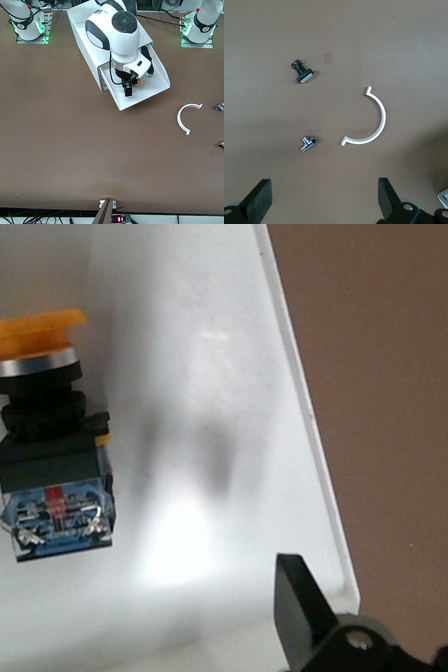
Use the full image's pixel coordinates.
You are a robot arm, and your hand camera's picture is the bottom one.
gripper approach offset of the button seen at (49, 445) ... 1.3 centimetres.
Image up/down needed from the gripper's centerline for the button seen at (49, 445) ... Up.
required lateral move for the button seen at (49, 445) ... Left.
